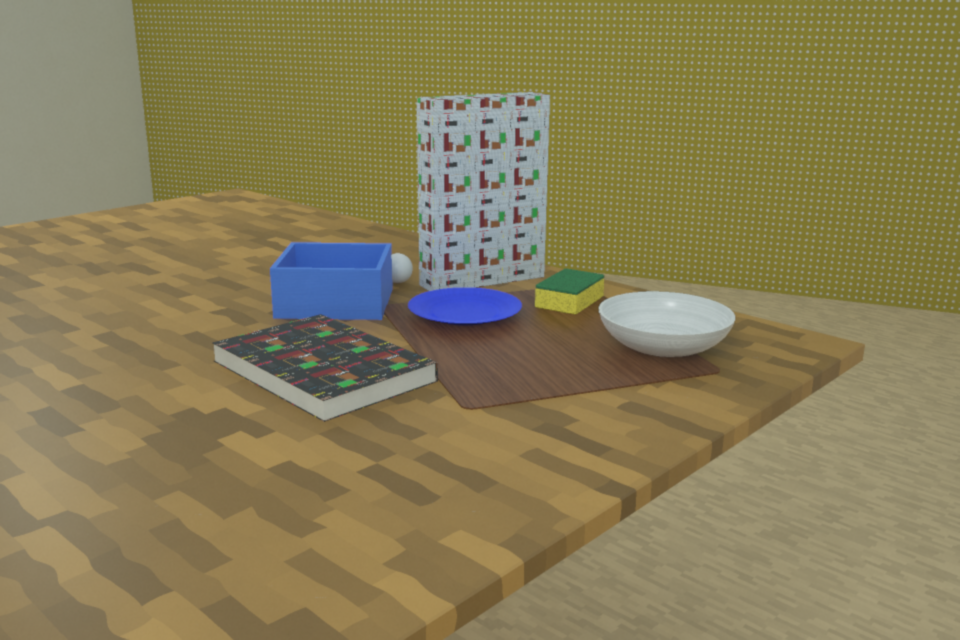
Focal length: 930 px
Question: how far apart the bowl @ <668, 320> and the ball @ <401, 268>
Answer: Approx. 1.5 feet

Question: What is the Euclidean distance between the bin @ <332, 284> and the box @ <482, 188>?
Answer: Approx. 1.0 feet

Question: Depth reading at the ball @ <401, 268>?
Answer: Approx. 5.0 feet

Question: Say which is more distant from the camera: the bin @ <332, 284> or the surface at <569, 574>.
Answer: The surface at <569, 574>

Question: whether the surface at <351, 253> is farther from the viewer than the surface at <179, 356>
Answer: Yes

